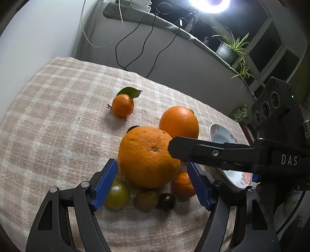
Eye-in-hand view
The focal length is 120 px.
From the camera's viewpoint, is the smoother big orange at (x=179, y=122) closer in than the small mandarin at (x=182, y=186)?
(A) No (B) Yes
(A) No

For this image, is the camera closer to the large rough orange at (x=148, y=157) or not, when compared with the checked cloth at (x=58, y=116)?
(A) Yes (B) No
(A) Yes

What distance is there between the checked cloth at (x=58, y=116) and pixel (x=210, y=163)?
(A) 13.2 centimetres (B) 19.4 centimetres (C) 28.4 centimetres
(B) 19.4 centimetres

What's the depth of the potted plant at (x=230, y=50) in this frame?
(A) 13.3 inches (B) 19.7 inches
(B) 19.7 inches

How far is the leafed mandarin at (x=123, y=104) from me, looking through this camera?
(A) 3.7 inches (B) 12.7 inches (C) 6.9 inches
(C) 6.9 inches

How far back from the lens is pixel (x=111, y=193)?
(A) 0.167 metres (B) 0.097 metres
(B) 0.097 metres

